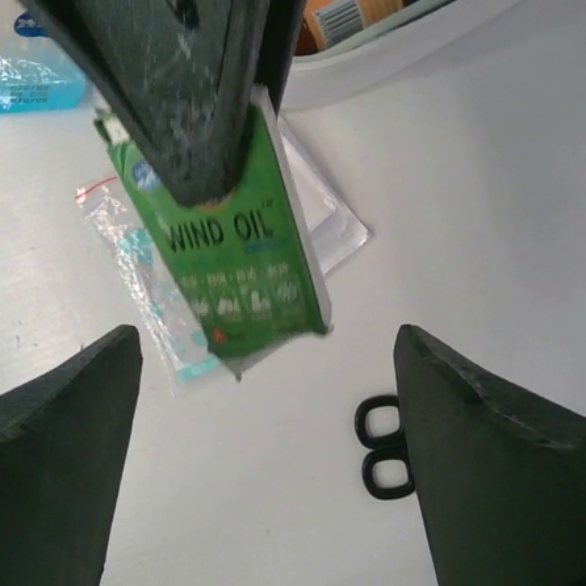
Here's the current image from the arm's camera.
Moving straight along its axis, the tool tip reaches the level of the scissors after 0.047 m.
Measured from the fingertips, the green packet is 0.038 m away.
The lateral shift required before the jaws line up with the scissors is 0.068 m right.
